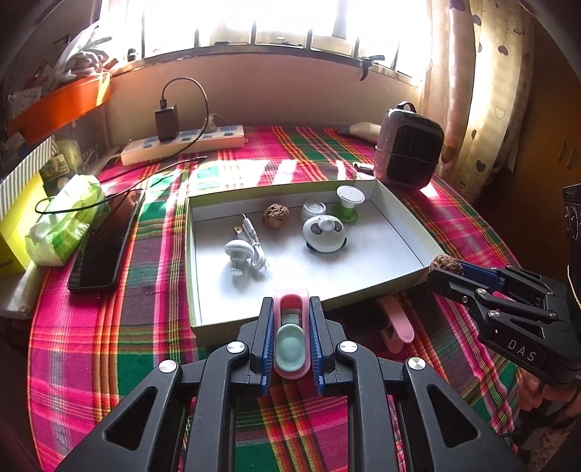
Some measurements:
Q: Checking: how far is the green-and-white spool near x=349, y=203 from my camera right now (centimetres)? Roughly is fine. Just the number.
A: 25
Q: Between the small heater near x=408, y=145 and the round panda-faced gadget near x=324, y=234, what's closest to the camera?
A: round panda-faced gadget
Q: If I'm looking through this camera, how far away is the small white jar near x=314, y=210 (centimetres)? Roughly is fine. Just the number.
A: 24
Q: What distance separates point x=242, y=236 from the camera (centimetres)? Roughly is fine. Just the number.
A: 22
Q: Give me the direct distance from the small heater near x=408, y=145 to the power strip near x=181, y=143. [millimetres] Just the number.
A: 386
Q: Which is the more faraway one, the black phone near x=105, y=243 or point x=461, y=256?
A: point x=461, y=256
